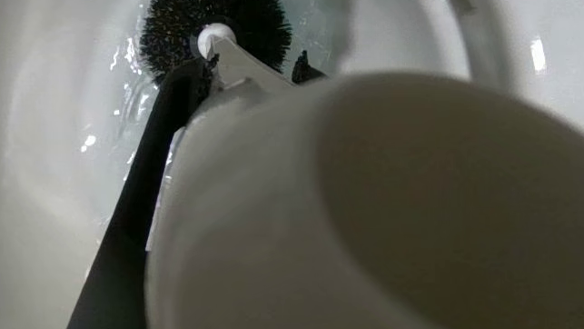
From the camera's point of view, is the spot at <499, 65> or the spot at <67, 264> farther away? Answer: the spot at <67, 264>
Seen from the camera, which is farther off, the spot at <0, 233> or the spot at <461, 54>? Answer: the spot at <0, 233>
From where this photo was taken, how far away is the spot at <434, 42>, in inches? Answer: 11.1 inches
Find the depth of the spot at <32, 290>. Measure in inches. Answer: 12.8 inches
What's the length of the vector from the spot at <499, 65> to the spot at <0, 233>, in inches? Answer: 10.4 inches
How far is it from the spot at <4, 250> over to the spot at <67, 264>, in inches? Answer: 1.6 inches
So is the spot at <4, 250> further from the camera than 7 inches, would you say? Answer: yes
